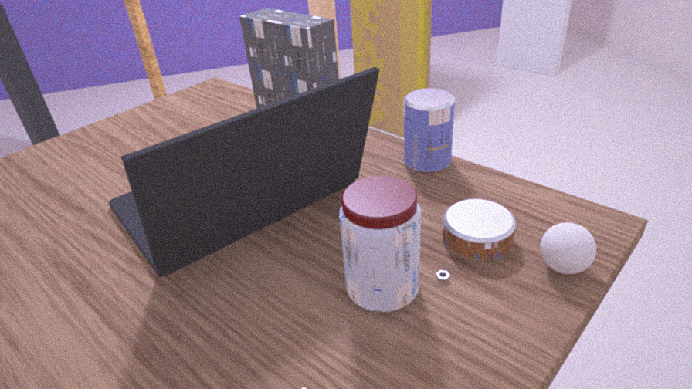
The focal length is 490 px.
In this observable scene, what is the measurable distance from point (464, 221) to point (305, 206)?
22.6cm

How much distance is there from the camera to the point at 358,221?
46.0cm

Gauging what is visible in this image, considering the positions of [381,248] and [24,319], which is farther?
[24,319]

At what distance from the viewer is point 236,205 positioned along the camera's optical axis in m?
0.59

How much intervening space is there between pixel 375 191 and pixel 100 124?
2.416 feet

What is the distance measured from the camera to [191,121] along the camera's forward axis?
965 mm

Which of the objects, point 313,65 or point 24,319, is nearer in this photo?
point 24,319

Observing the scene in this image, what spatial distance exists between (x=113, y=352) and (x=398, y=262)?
1.010 feet

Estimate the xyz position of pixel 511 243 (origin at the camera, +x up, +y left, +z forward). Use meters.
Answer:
(-0.058, -0.197, 0.579)

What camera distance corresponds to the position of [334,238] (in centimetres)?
63.1

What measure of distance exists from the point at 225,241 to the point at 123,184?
26.8cm

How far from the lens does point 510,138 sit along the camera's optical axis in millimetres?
2547

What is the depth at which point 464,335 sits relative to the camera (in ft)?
1.60

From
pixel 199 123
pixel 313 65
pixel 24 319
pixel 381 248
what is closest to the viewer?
pixel 381 248

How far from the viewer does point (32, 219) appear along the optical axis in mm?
716

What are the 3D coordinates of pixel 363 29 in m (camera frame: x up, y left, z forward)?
(0.840, -0.089, 2.479)

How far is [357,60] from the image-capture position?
2606mm

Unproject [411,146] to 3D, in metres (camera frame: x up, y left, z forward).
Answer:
(0.072, -0.098, 0.730)

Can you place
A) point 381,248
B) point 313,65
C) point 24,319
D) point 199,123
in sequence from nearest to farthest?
1. point 381,248
2. point 24,319
3. point 313,65
4. point 199,123

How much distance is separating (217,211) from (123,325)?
15.9 centimetres

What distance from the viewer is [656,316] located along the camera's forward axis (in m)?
1.53

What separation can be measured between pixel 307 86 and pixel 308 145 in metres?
0.23

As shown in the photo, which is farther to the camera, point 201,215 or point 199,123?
point 199,123
